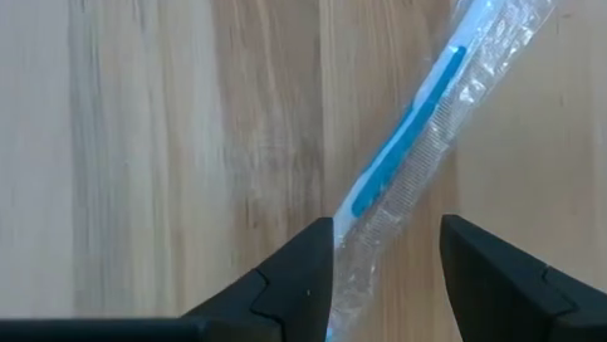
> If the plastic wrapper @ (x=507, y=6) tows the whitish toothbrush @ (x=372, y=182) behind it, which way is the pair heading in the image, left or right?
Right.
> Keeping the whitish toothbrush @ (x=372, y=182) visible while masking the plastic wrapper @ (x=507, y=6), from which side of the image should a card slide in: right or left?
Right.
